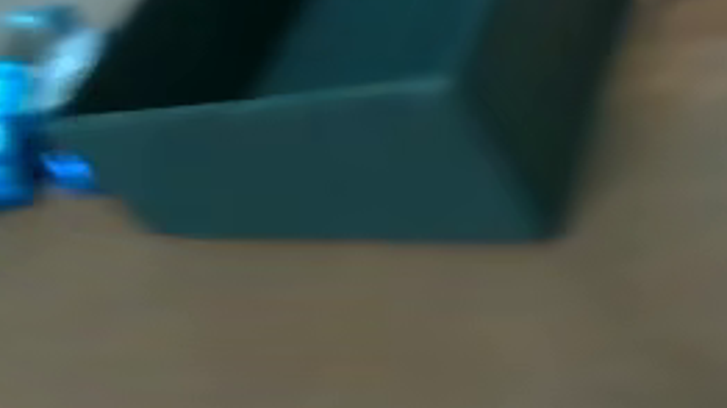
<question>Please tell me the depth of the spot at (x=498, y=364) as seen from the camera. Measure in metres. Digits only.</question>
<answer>0.279</answer>
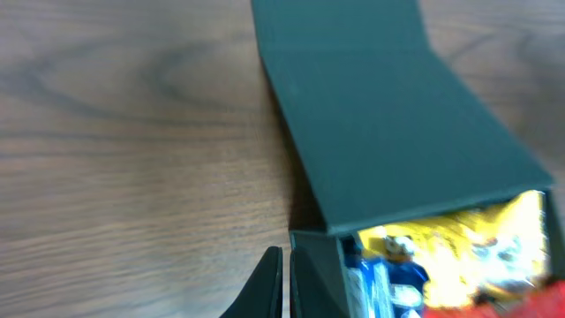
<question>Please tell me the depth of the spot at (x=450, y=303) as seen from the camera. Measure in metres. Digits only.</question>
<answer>0.204</answer>
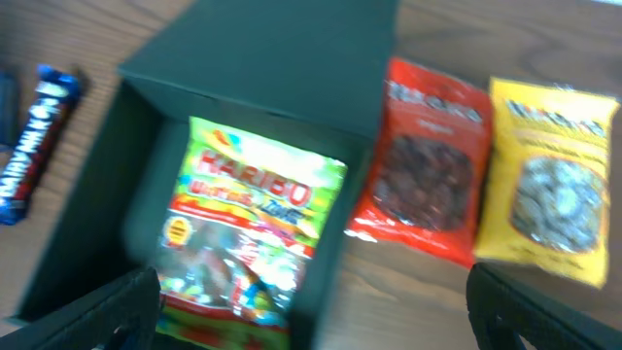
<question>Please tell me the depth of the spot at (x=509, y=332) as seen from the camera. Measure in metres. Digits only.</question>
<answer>0.074</answer>
